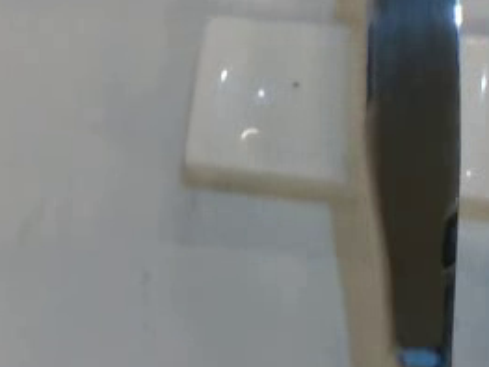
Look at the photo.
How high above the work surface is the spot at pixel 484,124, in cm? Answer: Roughly 1.5 cm.
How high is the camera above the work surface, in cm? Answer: Roughly 22.4 cm.
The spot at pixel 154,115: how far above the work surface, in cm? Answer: Roughly 0.0 cm.
